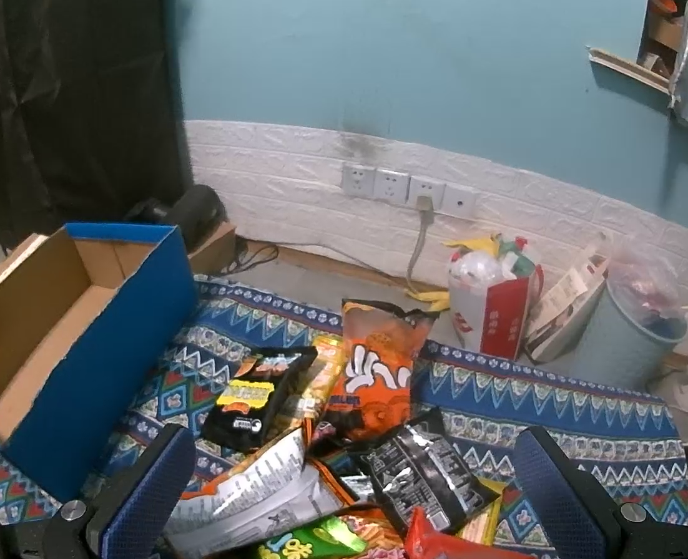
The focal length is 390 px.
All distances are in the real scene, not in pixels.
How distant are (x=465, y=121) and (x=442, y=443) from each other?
72.3cm

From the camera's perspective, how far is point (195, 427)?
338mm

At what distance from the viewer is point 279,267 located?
45.76 inches

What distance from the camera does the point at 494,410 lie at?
1.209 ft

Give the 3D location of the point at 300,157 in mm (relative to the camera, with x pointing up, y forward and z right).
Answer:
(323, 979, -114)

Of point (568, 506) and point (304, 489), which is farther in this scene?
point (304, 489)

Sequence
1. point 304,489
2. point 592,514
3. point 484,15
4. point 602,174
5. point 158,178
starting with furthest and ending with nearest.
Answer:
point 158,178
point 602,174
point 484,15
point 304,489
point 592,514

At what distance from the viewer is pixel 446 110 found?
0.78 meters

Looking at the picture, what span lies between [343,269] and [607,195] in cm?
75.2

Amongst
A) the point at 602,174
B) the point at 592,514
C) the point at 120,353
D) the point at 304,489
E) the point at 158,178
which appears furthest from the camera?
the point at 158,178

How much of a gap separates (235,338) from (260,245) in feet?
2.66

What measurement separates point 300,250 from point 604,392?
0.94 meters

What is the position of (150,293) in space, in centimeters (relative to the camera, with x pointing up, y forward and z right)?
(-1.1, 37.3, -20.5)

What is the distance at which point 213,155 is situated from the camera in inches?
42.03

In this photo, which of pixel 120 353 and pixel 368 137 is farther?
pixel 368 137

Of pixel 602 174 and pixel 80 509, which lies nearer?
pixel 80 509

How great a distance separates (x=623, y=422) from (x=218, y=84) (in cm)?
112.7

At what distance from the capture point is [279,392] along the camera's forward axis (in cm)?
32.4

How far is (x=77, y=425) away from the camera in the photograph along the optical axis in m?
0.27

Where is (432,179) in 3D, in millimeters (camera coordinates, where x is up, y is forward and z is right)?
(243, 888, 209)

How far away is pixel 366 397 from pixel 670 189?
866mm

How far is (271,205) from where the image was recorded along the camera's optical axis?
1107mm

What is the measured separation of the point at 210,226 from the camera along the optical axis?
111.2 centimetres
